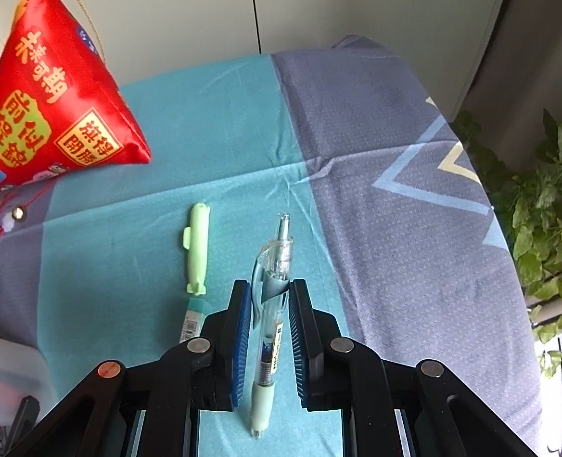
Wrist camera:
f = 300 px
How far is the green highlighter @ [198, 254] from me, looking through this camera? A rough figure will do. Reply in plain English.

About 19 cm from the camera.

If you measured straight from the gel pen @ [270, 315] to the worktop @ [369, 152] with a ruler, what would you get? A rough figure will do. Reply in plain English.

I get 17 cm.

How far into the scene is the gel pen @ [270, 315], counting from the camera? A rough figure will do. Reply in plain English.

Around 12 cm.

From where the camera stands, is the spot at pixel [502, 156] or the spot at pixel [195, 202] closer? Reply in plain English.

The spot at pixel [195, 202], it seems.

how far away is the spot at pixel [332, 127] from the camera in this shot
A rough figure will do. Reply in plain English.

Roughly 25 cm.

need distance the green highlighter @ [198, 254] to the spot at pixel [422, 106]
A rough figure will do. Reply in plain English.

25 cm or so.

